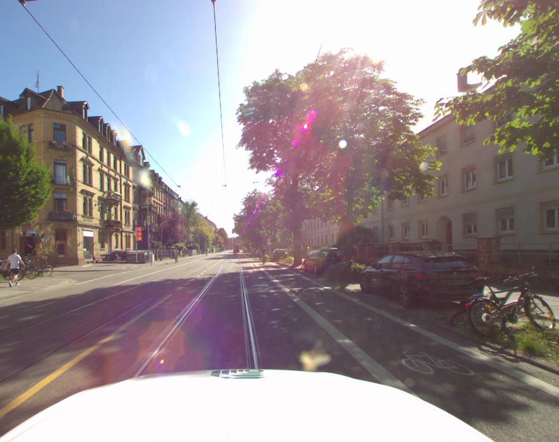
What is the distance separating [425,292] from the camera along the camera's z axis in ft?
27.4

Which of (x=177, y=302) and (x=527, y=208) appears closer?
(x=177, y=302)

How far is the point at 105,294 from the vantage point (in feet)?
34.1

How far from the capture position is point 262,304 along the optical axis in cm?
868

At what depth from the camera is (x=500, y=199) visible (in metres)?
20.8

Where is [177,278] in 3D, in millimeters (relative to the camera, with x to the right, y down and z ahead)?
(-5367, 2958, 16036)

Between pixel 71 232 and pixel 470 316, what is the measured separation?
3472 cm

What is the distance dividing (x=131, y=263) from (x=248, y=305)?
30.4 meters

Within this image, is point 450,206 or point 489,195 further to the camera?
point 450,206

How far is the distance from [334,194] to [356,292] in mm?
5466

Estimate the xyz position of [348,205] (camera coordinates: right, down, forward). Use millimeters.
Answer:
(3140, -686, 16122)

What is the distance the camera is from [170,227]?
5827 centimetres

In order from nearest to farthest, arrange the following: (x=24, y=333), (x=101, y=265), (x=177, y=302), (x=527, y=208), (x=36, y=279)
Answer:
(x=24, y=333)
(x=177, y=302)
(x=36, y=279)
(x=527, y=208)
(x=101, y=265)

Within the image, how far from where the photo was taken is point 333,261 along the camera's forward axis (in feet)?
59.6

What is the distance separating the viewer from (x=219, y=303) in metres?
8.72

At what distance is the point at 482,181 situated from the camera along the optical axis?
22198mm

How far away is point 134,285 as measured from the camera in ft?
43.2

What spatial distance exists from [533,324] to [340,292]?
5.53 metres

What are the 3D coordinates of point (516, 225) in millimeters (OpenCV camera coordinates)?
(12576, 348, 19615)

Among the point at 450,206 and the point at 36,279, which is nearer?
the point at 36,279

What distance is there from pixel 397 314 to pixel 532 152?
3962mm

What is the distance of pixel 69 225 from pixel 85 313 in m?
28.6

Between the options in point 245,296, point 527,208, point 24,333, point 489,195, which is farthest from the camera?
point 489,195
